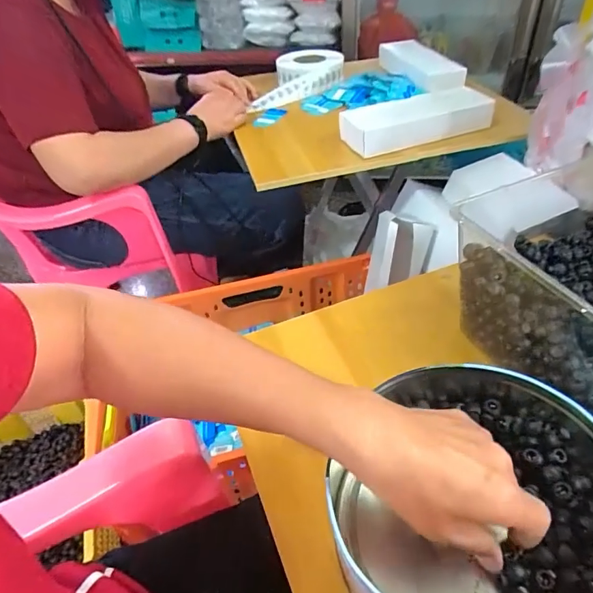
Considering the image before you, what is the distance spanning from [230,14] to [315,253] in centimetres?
91.7

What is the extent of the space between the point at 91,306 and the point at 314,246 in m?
0.978

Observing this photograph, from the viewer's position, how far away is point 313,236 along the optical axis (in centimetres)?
126.5

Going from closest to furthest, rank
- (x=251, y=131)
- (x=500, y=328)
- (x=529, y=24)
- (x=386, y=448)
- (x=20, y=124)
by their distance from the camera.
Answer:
(x=386, y=448) < (x=500, y=328) < (x=20, y=124) < (x=251, y=131) < (x=529, y=24)

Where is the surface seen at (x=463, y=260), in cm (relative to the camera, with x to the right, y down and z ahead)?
(15.8, -3.3, 39.7)

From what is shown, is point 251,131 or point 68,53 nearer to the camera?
point 68,53

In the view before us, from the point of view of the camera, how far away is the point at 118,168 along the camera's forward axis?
79.8 cm

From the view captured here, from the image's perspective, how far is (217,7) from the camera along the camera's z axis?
1516 mm

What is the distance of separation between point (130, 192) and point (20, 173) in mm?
194

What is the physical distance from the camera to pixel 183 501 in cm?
46.9

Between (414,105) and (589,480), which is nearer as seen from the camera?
(589,480)

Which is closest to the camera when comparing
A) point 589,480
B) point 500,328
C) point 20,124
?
point 589,480

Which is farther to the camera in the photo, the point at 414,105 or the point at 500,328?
the point at 414,105

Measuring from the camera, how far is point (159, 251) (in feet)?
2.941

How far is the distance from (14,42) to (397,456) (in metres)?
0.920

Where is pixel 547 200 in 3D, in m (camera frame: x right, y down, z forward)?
(0.366, -0.139, 0.606)

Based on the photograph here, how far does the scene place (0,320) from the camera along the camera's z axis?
26.4 cm

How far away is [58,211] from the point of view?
0.834 metres

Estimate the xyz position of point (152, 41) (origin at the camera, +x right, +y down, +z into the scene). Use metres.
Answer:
(-0.514, -0.923, 1.656)

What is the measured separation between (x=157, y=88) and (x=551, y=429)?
43.64 inches

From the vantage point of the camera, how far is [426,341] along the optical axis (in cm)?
47.8

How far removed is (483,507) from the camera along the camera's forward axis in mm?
243

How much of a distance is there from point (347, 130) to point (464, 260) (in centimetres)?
48.3
